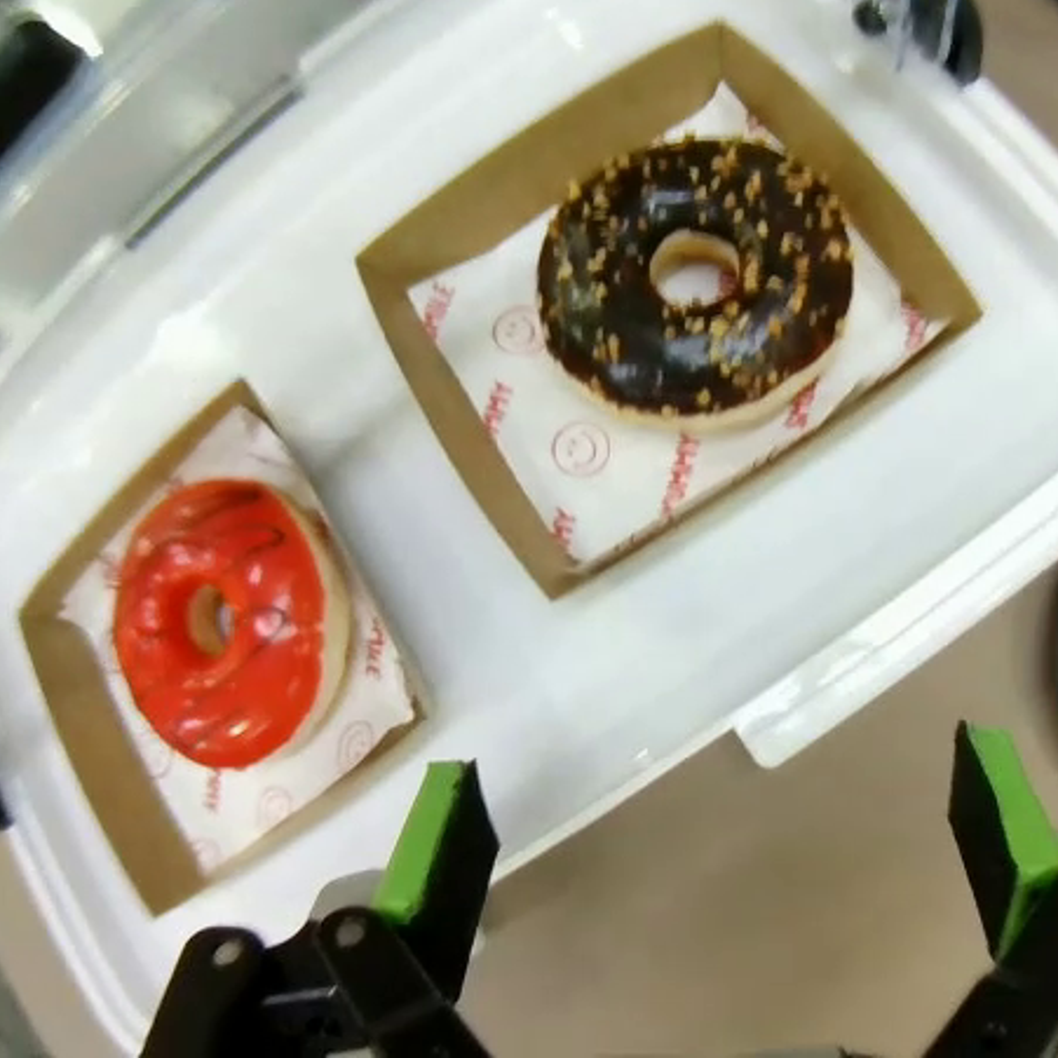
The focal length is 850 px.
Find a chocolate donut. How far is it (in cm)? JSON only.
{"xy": [733, 202], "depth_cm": 23.0}
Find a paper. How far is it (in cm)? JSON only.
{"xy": [604, 477], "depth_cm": 25.7}
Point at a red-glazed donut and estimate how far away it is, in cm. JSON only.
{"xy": [233, 606], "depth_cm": 23.9}
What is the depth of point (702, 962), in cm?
23.9
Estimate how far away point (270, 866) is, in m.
0.260
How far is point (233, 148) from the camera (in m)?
0.292
